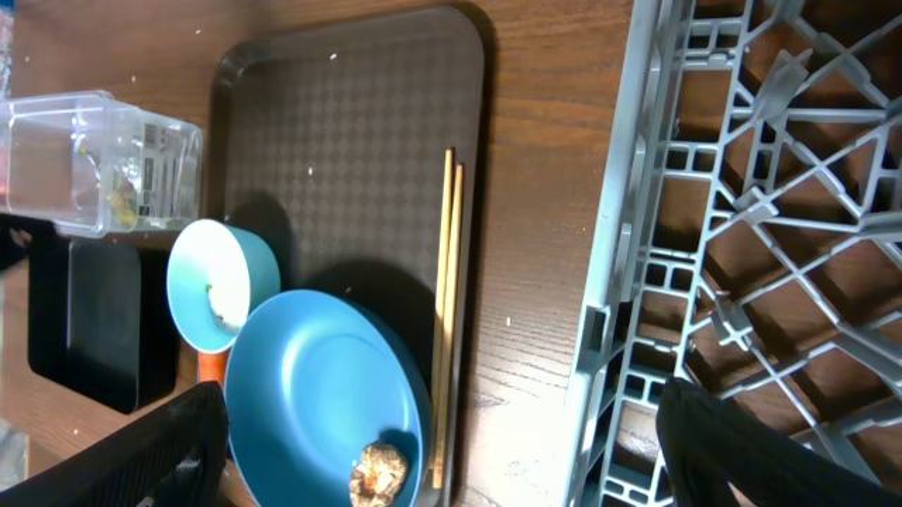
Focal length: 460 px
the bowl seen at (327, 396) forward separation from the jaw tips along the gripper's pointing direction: 23.5 cm
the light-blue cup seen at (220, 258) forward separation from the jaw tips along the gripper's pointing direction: 33.0 cm
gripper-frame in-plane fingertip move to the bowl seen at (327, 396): 10.5 cm to the left, then 20.8 cm down
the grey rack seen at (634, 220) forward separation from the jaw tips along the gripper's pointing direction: 14.0 cm
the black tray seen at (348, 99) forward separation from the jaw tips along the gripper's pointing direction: 33.1 cm
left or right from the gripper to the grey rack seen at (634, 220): Right
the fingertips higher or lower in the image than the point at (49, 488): Higher
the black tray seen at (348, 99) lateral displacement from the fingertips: 8.5 cm to the left
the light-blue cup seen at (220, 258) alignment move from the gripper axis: 22.4 cm to the left, then 12.1 cm down
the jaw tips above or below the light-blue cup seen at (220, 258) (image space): Below
